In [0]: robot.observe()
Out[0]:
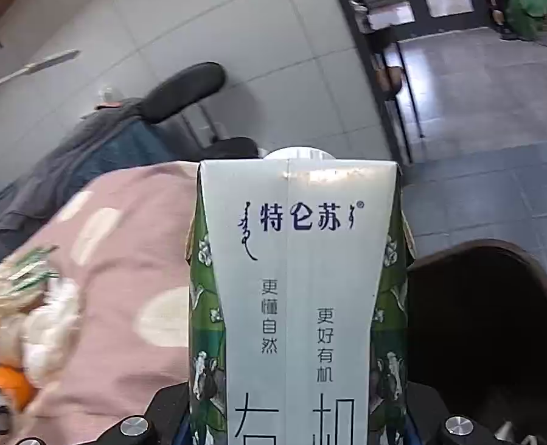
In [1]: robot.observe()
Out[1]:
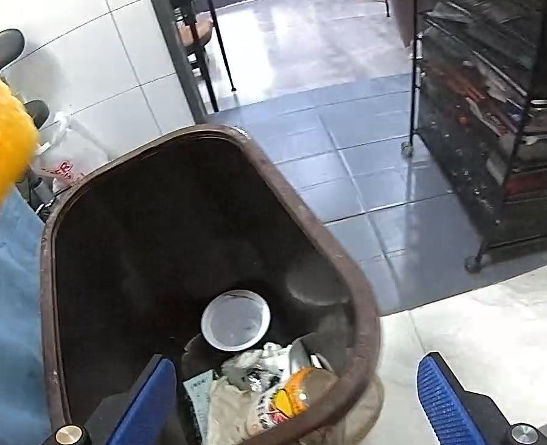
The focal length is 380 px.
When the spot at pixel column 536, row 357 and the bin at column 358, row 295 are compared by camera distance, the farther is the spot at pixel column 536, row 357.
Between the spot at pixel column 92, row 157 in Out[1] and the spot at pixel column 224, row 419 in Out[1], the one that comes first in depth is the spot at pixel column 224, row 419 in Out[1].
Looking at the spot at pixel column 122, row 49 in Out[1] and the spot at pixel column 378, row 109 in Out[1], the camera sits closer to the spot at pixel column 122, row 49 in Out[1].
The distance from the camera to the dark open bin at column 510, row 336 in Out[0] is 41.6 centimetres.
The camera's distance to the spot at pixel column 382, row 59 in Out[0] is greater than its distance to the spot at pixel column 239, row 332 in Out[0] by 135.0 centimetres.
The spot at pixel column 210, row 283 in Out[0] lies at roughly 7.6 centimetres from the camera.
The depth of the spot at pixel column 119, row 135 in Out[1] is 131.0 centimetres.
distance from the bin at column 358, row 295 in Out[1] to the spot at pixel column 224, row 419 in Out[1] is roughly 26.2 centimetres
